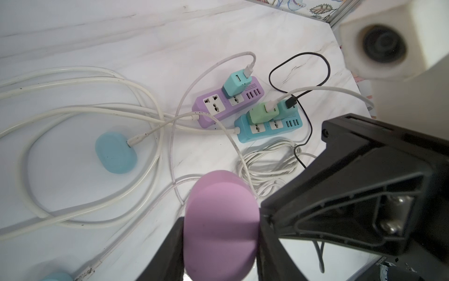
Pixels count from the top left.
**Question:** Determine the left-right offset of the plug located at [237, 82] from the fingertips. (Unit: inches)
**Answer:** Should be 1 inch right.

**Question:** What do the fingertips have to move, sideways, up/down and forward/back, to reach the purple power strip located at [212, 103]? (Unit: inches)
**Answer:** Roughly 1 inch left, 0 inches up and 9 inches forward.

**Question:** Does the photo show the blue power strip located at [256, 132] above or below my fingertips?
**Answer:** The blue power strip located at [256, 132] appears above the fingertips in the photo.

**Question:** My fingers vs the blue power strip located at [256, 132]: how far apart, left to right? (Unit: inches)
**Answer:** Estimate: 3 inches right.

